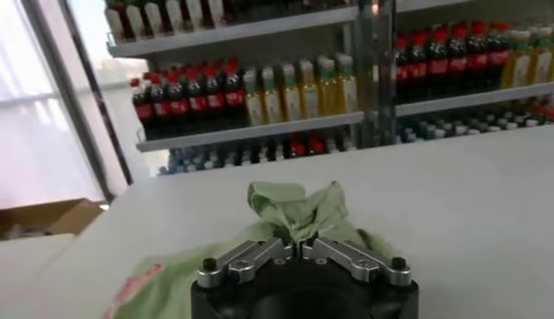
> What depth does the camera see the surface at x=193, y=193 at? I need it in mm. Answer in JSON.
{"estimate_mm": 508}
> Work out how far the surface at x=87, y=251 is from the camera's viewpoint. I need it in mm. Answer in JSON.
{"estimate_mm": 396}
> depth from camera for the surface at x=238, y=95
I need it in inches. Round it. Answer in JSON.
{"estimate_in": 42}
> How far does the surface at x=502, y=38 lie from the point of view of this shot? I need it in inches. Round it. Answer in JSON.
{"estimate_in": 39}
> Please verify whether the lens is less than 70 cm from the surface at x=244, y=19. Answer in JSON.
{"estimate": false}
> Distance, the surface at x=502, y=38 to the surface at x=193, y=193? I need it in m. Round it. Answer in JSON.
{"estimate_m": 1.17}
